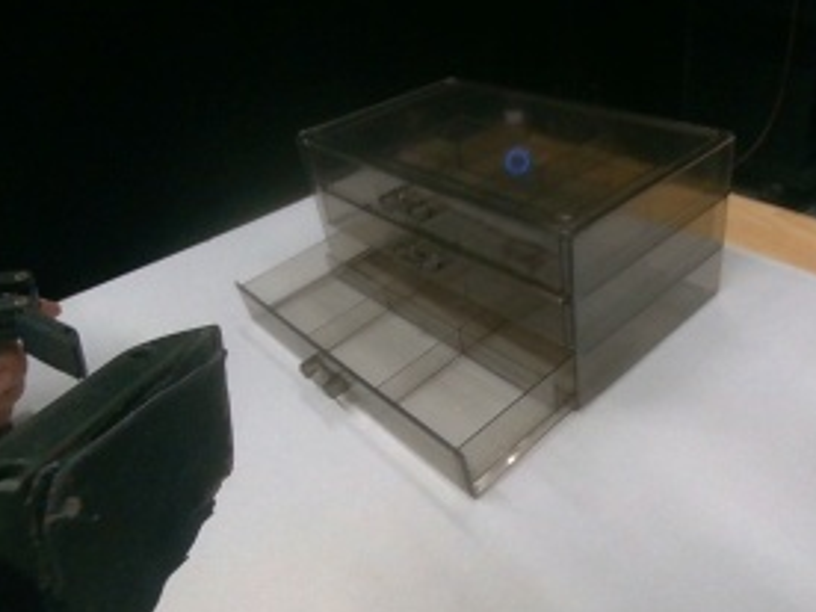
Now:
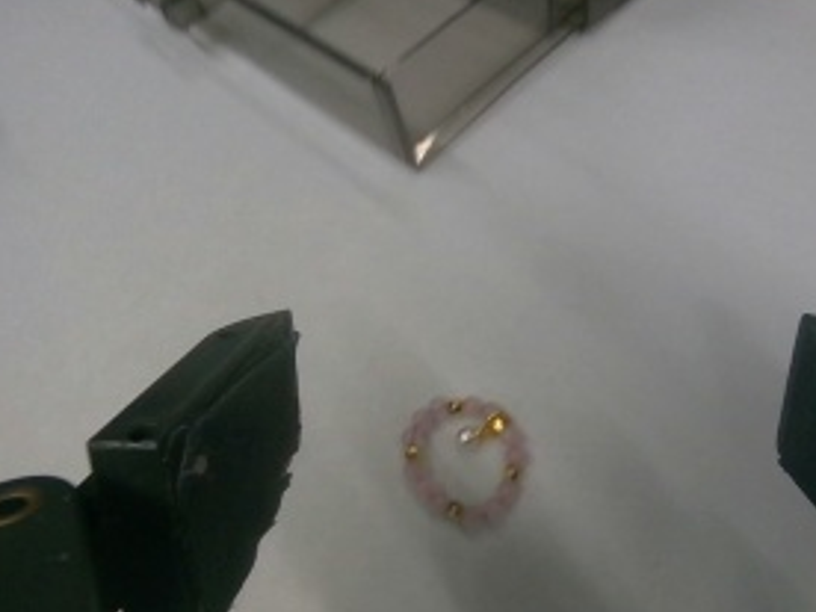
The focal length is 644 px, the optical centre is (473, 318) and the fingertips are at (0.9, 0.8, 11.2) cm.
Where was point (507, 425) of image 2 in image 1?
out of view
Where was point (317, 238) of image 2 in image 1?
[413, 540]
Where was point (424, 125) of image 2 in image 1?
[479, 468]
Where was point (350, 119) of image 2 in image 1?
[433, 461]
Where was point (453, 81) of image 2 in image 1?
[499, 441]
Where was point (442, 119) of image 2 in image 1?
[491, 465]
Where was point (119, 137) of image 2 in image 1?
[289, 465]
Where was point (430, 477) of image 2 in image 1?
out of view
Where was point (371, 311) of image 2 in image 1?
[446, 591]
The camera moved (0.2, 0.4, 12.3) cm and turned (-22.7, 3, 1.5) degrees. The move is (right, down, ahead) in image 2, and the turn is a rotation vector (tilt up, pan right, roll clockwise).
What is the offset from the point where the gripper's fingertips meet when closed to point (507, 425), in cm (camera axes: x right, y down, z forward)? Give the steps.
Same point in image 1: out of view, so can't triangulate
Depth by eye ≈ 13.8 cm
Right of the camera = (x - centre x) · depth / focal length = (507 - 473) · 13.8 / 644 = 0.7 cm
Down from the camera = (y - centre y) · depth / focal length = (425 - 318) · 13.8 / 644 = 2.3 cm
From the fingertips = (right, down, depth) - fingertips = (0.7, 2.3, 13.8) - (0.9, 0.8, 11.2) = (-0.2, 1.5, 2.6) cm
Would closing now pinch that exact spot? no
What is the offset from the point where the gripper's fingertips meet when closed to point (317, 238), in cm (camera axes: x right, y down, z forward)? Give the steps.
Same point in image 1: (413, 540)
Lens distortion: small
Without the rotation = (413, 540) rotated by (22.7, -3, -1.5) degrees = (385, 279)
Shift in x = 385 - 317 = 68 px
Pixels from centre = 385 - 473 = -88 px
Depth = (focal length · move right - pixels from centre · move ahead) / shift = (644 · 0.2 - (-88) · 12.3) / 68 = (128.8 - (-1082.4)) / 68 = 1211.2 / 68 = 17.8 cm
Right of the camera = (x - centre x) · depth / focal length = (317 - 473) · 17.8 / 644 = -4.3 cm
Down from the camera = (y - centre y) · depth / focal length = (238 - 318) · 17.8 / 644 = -2.2 cm
From the fingertips = (right, down, depth) - fingertips = (-4.3, -2.2, 17.8) - (0.9, 0.8, 11.2) = (-5.2, -3.0, 6.6) cm
Would closing now pinch that exact spot? no
